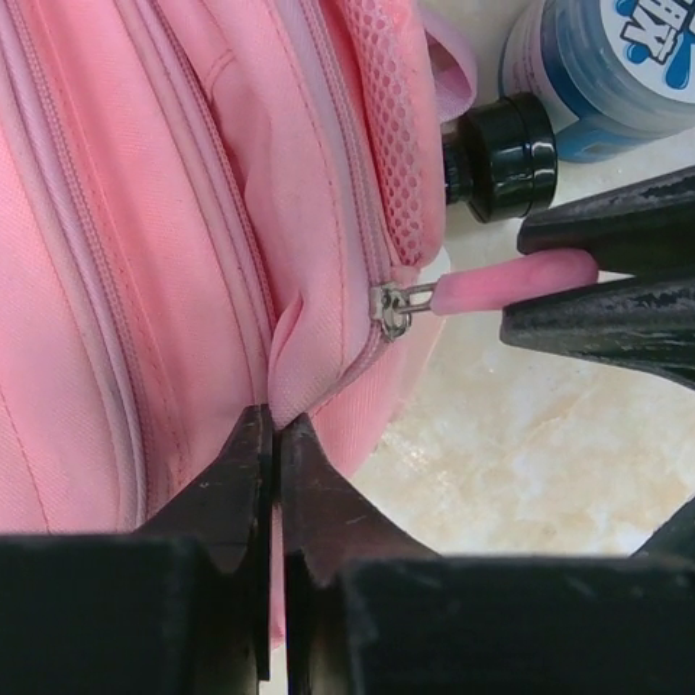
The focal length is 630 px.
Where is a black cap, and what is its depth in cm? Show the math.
Location: (500, 152)
Endpoints: (491, 103), (508, 219)
Apparent size = sqrt((508 - 491)^2 + (219 - 103)^2) = 117 px
Actual size ≈ 3.9 cm
Depth = focal length * actual size / apparent size = 630 * 3.9 / 117 = 21.0 cm
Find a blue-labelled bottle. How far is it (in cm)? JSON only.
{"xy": [652, 44], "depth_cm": 16.4}
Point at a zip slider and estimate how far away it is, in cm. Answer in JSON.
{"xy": [394, 307], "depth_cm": 13.6}
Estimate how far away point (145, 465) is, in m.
0.147
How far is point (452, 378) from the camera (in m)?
0.245
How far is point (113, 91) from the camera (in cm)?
14.2
